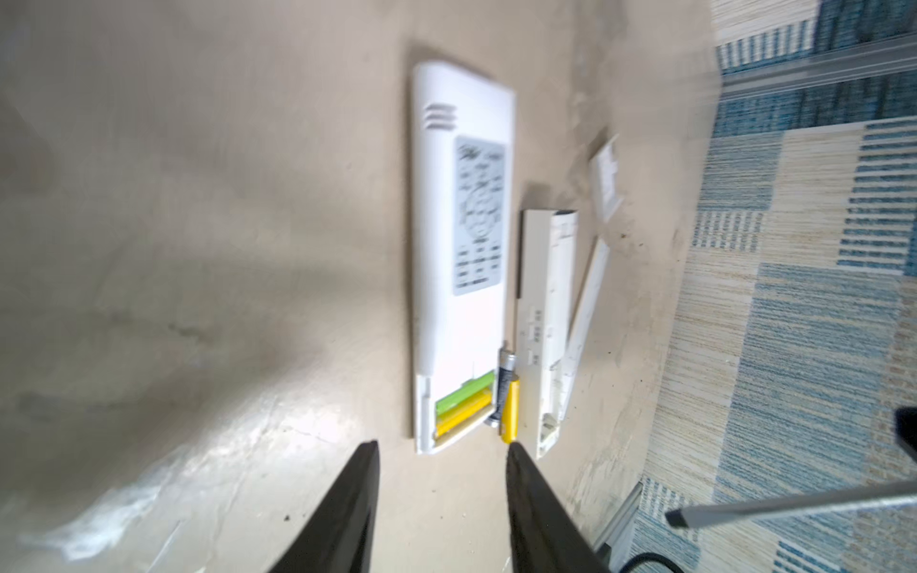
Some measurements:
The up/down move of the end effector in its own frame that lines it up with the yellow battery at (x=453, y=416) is 3.6 cm down.
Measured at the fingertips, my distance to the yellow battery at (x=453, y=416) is 5.9 cm.
